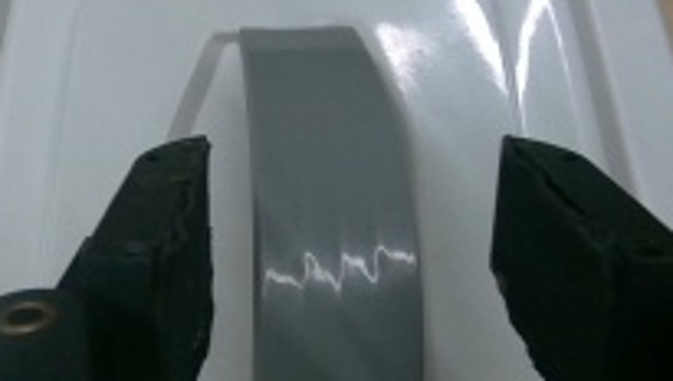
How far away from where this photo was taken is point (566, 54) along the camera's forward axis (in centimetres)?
28.9

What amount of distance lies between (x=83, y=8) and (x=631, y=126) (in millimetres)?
223

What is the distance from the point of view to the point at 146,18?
29.2 cm

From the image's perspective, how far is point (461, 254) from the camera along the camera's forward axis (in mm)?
270

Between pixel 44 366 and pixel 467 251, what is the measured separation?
22.3 centimetres

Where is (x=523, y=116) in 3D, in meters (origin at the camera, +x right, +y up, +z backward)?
(0.073, 0.029, -0.283)

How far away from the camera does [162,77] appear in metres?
0.285

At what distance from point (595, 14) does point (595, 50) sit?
1.5 centimetres

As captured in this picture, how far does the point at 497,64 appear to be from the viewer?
290mm

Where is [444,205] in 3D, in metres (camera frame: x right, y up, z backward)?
(0.041, -0.005, -0.274)

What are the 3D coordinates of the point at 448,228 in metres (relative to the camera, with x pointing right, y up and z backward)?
(0.041, -0.014, -0.272)

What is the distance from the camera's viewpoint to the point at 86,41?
28.8 cm

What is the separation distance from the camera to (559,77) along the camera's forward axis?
0.286m

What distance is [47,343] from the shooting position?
6.3 cm

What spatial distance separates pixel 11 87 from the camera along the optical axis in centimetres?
28.0
